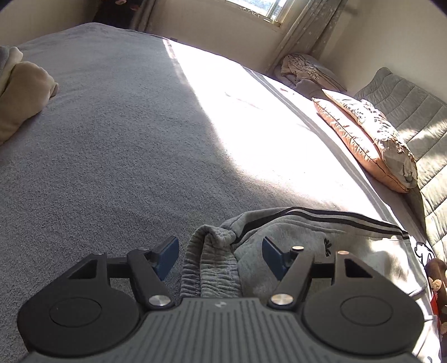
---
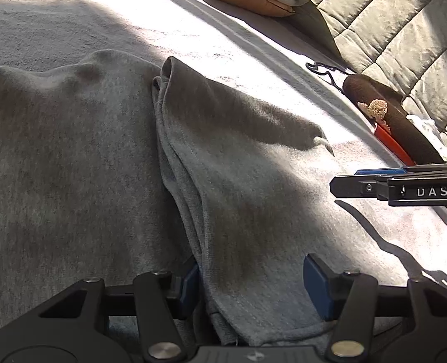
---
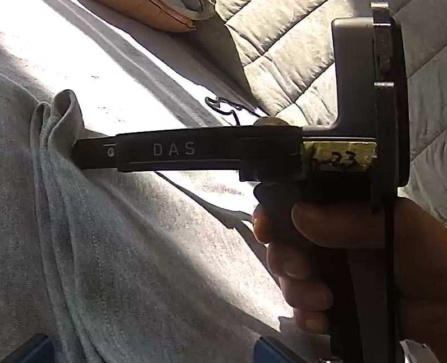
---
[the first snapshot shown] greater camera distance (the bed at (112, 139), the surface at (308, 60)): the surface at (308, 60)
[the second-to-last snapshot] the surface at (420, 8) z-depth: 26.1 in
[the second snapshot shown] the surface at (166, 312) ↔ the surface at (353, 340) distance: 1.9 in
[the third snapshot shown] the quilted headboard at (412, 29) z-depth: 34.6 in
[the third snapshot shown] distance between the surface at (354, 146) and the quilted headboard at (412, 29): 34.7 in
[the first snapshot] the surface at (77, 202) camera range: 7.4 in
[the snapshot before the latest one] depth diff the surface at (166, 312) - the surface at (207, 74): -10.7 in
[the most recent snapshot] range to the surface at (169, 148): 7.7 in
